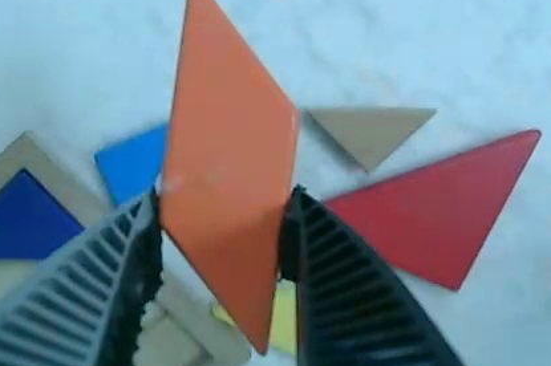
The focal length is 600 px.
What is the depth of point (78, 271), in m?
0.10
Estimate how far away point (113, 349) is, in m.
0.09
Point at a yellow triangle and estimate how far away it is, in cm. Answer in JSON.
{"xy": [284, 322], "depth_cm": 22.8}
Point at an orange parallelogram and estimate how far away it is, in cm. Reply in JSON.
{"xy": [226, 123], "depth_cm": 11.8}
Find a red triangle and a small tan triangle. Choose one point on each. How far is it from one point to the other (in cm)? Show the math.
Red triangle: at (438, 208), depth ~ 22.2 cm
Small tan triangle: at (365, 130), depth ~ 21.9 cm
Difference across the image ~ 4.0 cm
Depth difference = 22.2 - 21.9 = 0.3 cm
Straight-line distance = sqrt(difference across the image**2 + depth difference**2) = sqrt(4.0**2 + 0.3**2) = 4.0 cm
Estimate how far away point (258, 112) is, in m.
0.12
